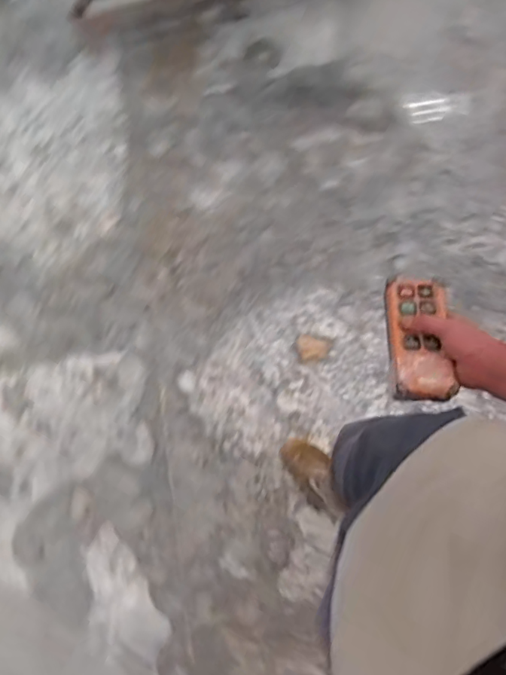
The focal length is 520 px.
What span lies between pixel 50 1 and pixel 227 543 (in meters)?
1.592

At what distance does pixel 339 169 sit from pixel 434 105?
1.035 ft

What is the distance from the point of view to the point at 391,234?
141.6cm

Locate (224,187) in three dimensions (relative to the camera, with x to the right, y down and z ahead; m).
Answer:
(-0.083, -0.438, 1.508)

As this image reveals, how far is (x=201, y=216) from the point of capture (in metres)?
1.466

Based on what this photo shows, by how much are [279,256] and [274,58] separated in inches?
26.96

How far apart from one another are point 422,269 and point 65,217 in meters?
0.978

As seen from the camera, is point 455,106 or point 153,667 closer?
point 153,667

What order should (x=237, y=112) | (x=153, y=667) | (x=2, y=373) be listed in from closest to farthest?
(x=153, y=667) < (x=2, y=373) < (x=237, y=112)

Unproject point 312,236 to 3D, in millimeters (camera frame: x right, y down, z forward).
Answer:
(162, -277, 1438)

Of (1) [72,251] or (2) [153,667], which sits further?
(1) [72,251]

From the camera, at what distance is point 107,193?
56.64 inches

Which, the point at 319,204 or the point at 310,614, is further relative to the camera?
the point at 319,204

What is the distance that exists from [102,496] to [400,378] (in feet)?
3.042

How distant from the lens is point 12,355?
4.471 feet

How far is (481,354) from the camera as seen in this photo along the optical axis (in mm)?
587

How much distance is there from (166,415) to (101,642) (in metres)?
0.523

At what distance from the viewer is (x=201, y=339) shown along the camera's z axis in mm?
1393

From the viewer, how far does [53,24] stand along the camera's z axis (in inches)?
61.32

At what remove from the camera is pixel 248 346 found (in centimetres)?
137.6

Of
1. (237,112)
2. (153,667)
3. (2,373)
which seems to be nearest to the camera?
(153,667)

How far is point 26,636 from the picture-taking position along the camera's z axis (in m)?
0.821

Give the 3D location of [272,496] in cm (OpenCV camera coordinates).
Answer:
(4.7, 38.4, 127.6)
